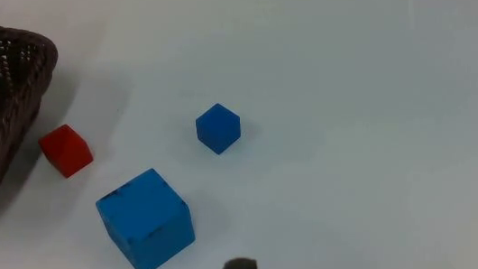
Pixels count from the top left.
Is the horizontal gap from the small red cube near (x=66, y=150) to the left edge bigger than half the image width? no
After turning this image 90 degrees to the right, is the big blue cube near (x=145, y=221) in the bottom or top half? top
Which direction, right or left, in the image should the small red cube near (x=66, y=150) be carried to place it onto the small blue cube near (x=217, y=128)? right
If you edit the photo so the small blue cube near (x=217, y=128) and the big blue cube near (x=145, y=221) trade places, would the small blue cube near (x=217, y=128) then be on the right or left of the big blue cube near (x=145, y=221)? left
